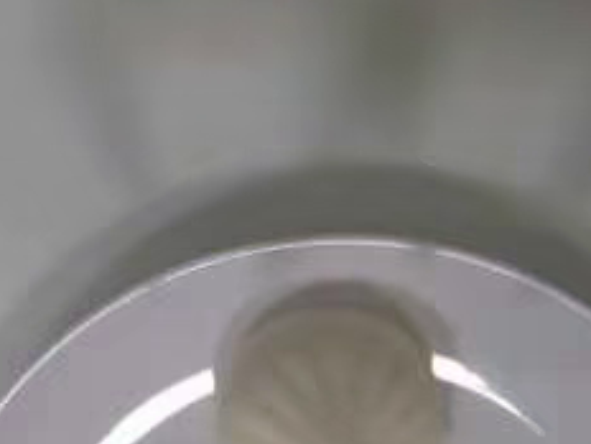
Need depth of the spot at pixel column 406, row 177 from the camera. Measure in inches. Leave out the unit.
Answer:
12.3
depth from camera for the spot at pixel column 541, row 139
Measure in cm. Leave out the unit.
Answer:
31.4
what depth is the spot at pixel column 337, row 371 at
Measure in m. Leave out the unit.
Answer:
0.300
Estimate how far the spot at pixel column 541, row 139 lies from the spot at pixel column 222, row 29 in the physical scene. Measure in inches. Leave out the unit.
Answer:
4.9
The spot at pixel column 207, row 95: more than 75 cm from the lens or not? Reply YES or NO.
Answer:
NO
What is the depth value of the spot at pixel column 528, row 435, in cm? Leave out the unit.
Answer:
30.8
